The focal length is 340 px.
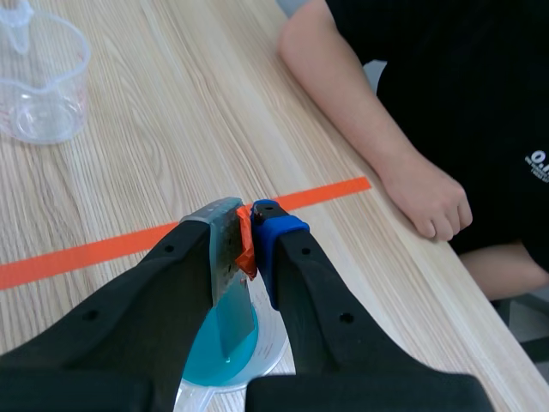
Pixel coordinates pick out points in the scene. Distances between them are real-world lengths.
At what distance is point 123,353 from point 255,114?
40.3cm

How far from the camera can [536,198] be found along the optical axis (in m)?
0.450

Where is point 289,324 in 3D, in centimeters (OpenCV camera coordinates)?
(0.3, 3.3, 9.4)

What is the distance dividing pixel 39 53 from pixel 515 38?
520 mm

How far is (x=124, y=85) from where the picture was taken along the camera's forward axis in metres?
0.390

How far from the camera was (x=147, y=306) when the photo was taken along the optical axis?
71mm

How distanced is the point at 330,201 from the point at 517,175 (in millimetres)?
265

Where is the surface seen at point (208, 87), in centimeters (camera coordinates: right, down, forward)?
(-9.3, -15.2, 43.6)

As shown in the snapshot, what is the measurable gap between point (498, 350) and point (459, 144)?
271 millimetres

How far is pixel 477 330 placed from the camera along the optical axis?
1.236ft

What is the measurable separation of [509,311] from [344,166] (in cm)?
126.0

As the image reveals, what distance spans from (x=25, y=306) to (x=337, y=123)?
1.295 feet

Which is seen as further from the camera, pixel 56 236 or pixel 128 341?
pixel 56 236

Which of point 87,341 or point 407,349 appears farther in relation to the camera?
point 407,349

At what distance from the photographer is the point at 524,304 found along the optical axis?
1.354 metres

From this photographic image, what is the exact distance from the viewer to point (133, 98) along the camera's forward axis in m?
0.384

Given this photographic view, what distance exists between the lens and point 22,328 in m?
0.239

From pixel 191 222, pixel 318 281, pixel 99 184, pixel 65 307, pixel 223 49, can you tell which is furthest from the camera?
pixel 223 49

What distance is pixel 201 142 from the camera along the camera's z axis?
38.3 centimetres

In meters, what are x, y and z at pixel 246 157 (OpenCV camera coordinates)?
(-0.040, -0.055, 0.396)

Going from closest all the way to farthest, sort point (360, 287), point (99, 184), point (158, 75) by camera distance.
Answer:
1. point (99, 184)
2. point (360, 287)
3. point (158, 75)

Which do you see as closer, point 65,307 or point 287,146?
point 65,307

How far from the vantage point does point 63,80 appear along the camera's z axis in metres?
0.258
